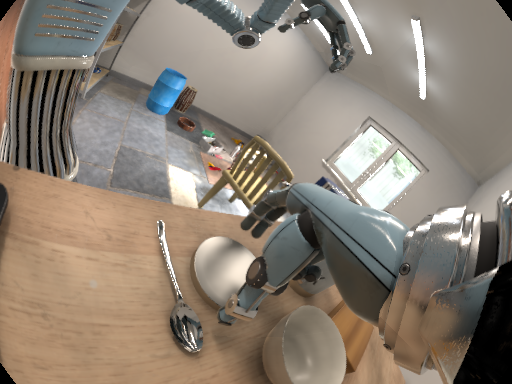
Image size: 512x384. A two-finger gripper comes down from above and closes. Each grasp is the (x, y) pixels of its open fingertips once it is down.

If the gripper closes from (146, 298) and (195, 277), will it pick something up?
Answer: No

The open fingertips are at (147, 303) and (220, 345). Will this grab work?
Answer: Yes

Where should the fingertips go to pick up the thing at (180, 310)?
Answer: [[159, 292], [186, 290]]

